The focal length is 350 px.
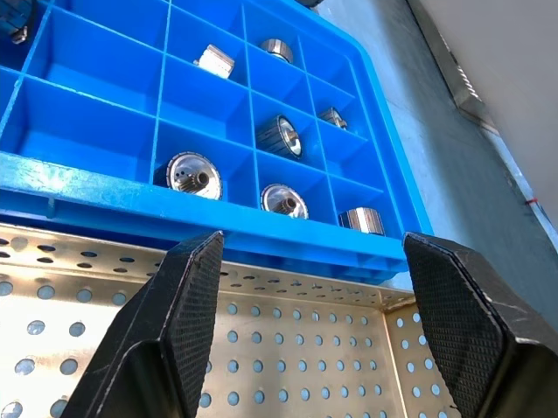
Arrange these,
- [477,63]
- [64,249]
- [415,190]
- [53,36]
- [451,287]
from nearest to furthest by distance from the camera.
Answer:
[451,287], [64,249], [53,36], [415,190], [477,63]

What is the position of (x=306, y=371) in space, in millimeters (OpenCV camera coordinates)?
(16, 92, 194)

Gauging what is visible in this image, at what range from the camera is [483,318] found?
6.5cm

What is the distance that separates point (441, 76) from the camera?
0.639 m

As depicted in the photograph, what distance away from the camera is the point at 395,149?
0.866 feet

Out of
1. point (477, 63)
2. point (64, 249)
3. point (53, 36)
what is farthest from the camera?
point (477, 63)

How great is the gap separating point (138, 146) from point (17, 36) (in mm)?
74

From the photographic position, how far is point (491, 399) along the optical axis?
65 millimetres

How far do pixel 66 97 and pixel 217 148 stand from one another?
0.075 m

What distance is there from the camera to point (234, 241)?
0.155 metres

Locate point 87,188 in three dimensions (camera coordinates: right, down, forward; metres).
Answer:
(-0.064, -0.007, 0.114)

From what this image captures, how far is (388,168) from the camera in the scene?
0.263 m

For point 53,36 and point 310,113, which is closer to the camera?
point 53,36

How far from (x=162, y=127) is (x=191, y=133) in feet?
0.049

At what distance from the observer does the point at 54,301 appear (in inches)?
5.63

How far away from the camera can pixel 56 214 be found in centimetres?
11.9

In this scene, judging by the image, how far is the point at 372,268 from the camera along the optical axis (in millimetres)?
208

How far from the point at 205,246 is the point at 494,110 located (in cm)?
65.8

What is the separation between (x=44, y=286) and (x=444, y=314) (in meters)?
0.152

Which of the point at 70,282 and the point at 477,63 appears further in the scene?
the point at 477,63

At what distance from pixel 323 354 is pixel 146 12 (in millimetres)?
241

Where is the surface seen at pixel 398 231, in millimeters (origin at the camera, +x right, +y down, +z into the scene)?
(82, 16, 237)
